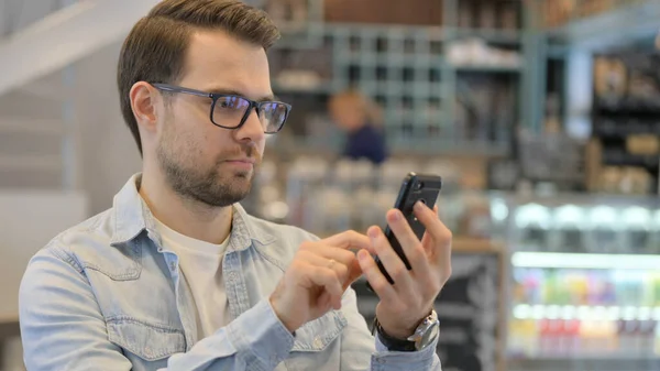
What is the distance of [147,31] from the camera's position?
1.59 m

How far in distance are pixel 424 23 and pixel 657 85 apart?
2270 mm

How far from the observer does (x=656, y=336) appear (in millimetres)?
5238

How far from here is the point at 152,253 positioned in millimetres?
1539

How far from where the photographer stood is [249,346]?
127cm

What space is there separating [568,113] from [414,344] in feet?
24.5

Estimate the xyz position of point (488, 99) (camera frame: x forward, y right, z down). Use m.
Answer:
(8.48, 1.58, -0.85)

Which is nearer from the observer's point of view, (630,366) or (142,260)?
(142,260)

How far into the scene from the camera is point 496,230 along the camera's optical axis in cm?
493

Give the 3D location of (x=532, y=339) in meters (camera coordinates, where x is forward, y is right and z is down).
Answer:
(5.08, 1.21, 0.92)

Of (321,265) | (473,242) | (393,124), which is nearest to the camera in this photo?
(321,265)

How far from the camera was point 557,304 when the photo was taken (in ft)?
16.8

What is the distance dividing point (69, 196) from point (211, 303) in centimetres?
226

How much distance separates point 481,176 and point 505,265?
4.27 m

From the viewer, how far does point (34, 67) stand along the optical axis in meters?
3.63

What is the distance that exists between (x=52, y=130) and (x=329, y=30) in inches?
171

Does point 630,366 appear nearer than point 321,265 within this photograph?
No

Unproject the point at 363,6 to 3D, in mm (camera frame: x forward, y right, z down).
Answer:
(8352, 329, -1757)

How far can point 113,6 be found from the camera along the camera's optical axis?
334 centimetres

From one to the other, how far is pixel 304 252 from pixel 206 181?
32 cm

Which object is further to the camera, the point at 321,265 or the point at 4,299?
the point at 4,299

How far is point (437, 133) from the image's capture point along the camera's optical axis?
8281 mm

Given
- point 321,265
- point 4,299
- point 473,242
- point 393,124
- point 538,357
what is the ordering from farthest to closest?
point 393,124, point 538,357, point 473,242, point 4,299, point 321,265
